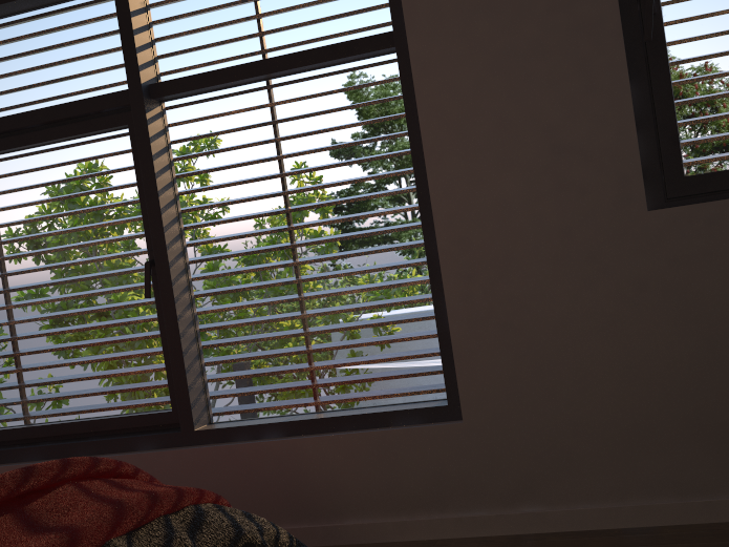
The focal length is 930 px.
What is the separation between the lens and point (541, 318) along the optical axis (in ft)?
10.5

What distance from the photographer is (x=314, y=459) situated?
3.50 metres

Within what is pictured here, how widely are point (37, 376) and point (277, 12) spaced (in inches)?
73.3

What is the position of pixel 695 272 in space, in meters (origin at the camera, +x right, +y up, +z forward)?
(1.10, 0.00, 3.04)

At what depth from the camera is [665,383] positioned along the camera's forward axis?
3086 mm

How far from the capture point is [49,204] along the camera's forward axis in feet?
13.1

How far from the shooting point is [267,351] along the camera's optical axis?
373 centimetres

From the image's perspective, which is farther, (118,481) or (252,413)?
(252,413)

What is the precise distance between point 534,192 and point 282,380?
1267mm

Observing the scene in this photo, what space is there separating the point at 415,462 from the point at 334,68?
152 cm

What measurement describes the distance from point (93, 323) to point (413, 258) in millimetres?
1428

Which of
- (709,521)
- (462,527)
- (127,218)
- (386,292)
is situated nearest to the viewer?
(709,521)

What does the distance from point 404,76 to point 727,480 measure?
70.4 inches

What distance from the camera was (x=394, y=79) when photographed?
3.50 metres

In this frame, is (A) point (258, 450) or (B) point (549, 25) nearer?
(B) point (549, 25)

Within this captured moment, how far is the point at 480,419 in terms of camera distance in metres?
3.29

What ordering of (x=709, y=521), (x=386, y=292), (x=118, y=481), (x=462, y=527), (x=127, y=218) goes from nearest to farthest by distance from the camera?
(x=118, y=481) → (x=709, y=521) → (x=462, y=527) → (x=386, y=292) → (x=127, y=218)

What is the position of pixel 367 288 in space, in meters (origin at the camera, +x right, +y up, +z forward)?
(0.01, -0.06, 3.58)

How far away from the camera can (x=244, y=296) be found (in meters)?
3.74

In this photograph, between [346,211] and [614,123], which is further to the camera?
[346,211]

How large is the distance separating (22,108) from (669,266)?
8.96 feet

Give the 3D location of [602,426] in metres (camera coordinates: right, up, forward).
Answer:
(0.82, -0.53, 3.16)

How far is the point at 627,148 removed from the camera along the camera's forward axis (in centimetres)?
308
